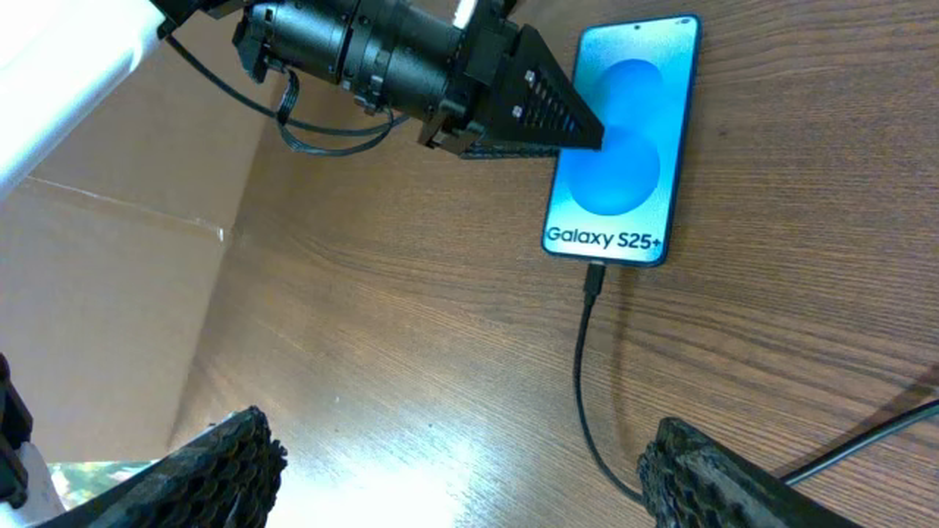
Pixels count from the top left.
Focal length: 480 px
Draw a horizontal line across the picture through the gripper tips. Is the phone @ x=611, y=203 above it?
yes

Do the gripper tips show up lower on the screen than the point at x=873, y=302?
yes

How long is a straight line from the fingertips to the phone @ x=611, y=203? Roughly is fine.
24 cm

